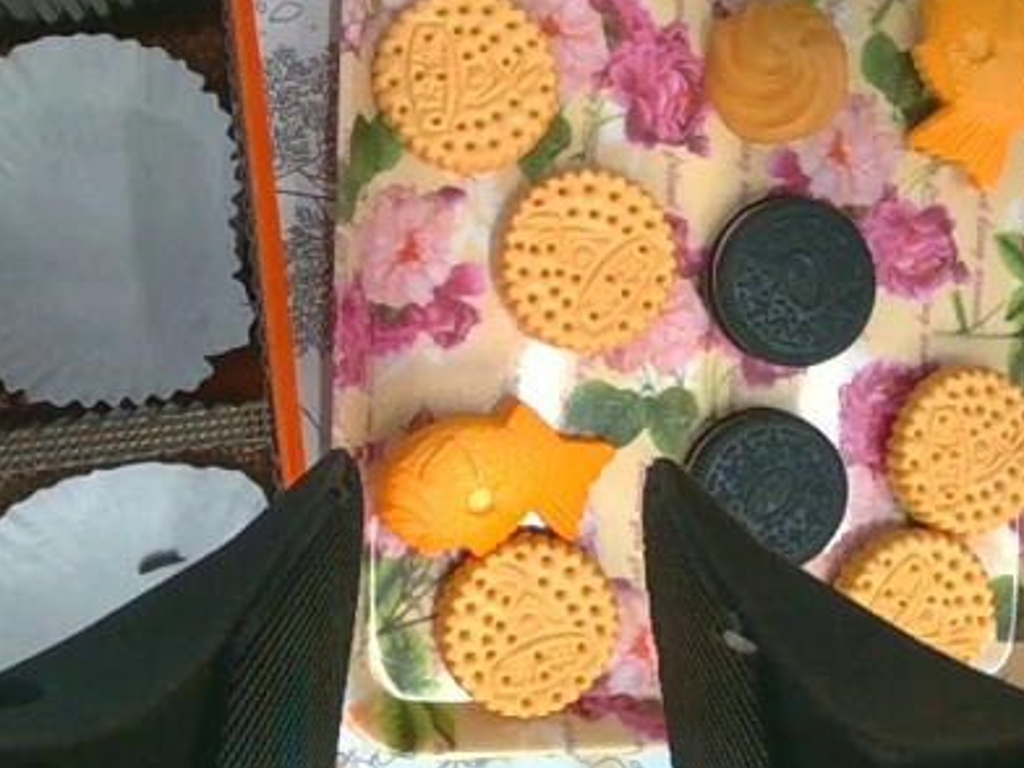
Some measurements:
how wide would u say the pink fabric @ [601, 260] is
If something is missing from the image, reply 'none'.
none
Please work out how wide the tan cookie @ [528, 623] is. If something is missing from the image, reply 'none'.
roughly 47 millimetres
